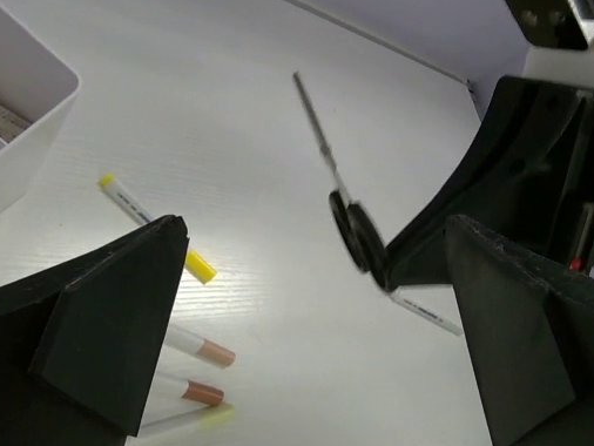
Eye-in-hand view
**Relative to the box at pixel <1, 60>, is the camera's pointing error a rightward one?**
yes

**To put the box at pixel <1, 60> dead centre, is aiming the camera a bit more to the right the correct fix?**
no

